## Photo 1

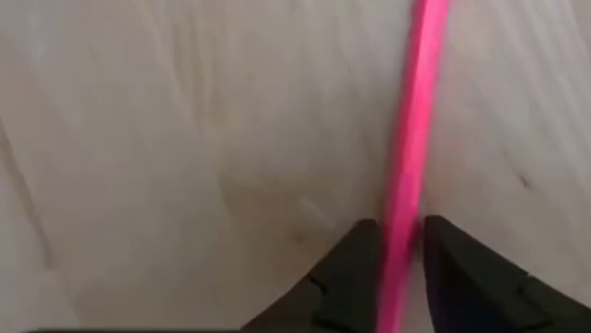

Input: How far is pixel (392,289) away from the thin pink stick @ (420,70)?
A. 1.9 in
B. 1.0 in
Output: A
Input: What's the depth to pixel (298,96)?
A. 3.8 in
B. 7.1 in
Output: A
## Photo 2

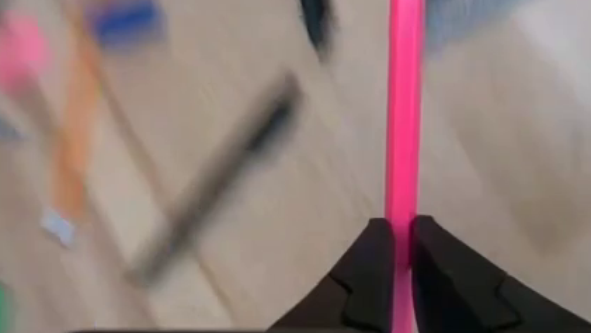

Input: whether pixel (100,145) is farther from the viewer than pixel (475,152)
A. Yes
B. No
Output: A
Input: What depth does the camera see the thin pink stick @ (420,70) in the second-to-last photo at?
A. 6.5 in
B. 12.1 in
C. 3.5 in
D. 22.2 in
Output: C
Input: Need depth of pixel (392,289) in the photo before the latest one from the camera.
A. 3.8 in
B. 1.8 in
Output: A
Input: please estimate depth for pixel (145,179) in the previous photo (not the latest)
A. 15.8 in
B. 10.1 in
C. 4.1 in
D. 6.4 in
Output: C
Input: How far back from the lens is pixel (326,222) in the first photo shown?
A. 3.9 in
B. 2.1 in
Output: A
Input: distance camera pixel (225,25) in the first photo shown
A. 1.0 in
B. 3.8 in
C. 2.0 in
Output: B
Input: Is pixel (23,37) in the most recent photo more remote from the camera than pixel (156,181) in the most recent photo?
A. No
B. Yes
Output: B
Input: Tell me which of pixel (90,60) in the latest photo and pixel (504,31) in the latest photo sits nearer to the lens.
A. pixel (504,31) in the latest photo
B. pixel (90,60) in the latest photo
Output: A
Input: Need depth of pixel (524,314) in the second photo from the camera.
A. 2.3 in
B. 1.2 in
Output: A
